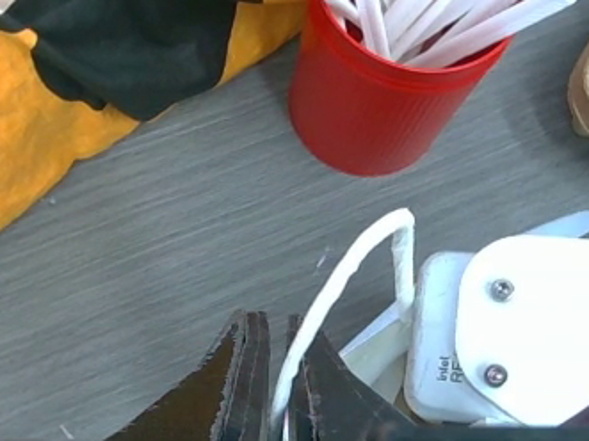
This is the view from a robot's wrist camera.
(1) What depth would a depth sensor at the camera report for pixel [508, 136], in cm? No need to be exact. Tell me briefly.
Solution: Around 48 cm.
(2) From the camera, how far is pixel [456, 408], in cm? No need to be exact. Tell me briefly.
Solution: Around 16 cm.
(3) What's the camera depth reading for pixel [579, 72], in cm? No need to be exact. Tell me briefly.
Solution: 44 cm from the camera.
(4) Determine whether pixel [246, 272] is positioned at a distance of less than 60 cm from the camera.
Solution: yes
